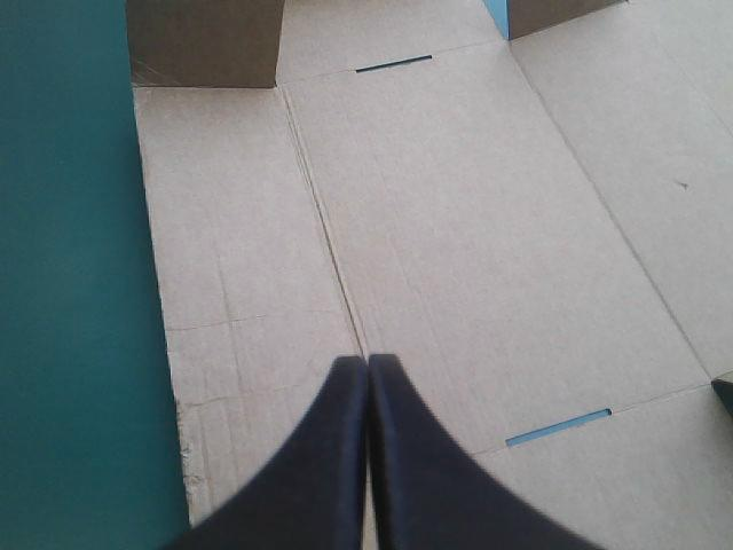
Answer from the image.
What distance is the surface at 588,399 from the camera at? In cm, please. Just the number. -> 28.5
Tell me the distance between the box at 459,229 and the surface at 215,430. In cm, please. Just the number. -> 17.0
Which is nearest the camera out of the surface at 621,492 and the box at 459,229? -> surface at 621,492
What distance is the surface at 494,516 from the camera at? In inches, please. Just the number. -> 2.5
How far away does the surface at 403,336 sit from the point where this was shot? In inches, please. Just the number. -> 11.8
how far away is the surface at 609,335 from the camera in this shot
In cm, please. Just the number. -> 30.1
